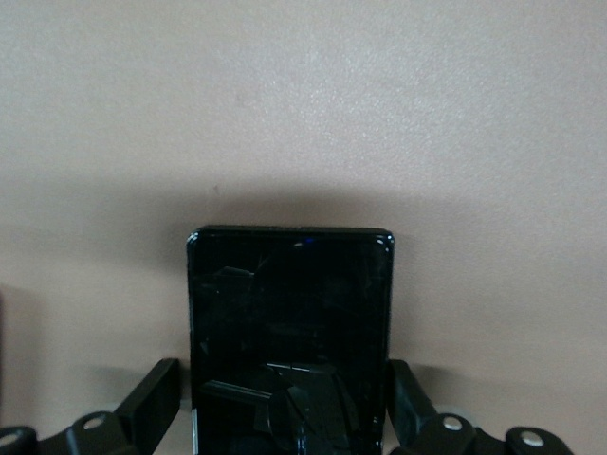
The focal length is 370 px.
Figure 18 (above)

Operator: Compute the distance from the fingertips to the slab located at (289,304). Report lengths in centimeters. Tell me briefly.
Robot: I'd put it at 5.5 centimeters.
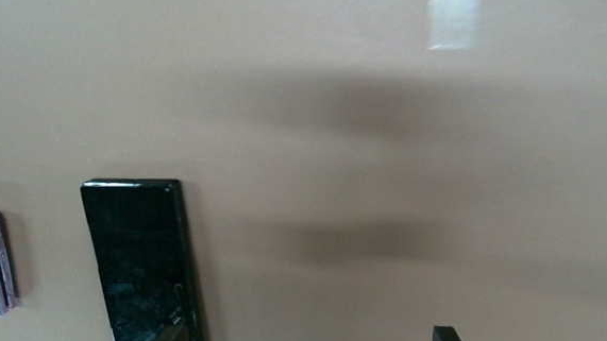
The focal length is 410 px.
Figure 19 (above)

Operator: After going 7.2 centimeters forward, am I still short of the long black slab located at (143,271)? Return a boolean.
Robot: true
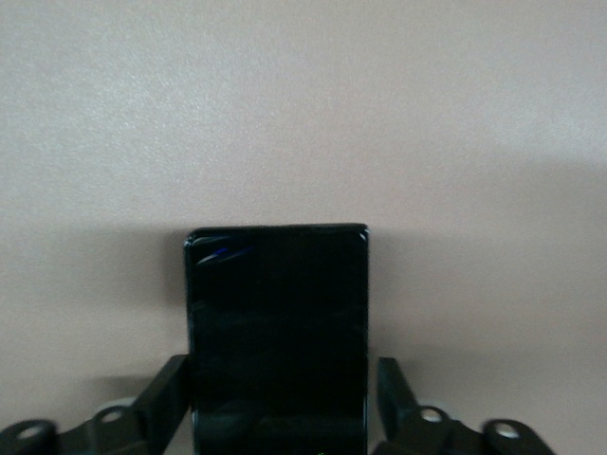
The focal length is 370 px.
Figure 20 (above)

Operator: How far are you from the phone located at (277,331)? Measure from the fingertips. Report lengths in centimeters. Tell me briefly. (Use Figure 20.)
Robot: The phone located at (277,331) is 4.6 centimeters away.
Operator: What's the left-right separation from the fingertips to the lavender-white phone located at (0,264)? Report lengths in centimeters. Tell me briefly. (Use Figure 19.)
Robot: Probably 25.1 centimeters left.
